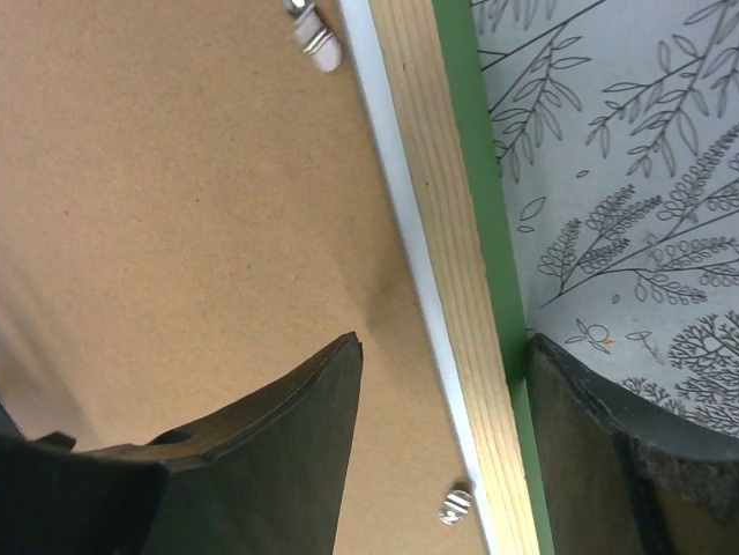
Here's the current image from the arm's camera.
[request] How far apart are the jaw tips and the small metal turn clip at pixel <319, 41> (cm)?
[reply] 8.9 cm from the fingertips.
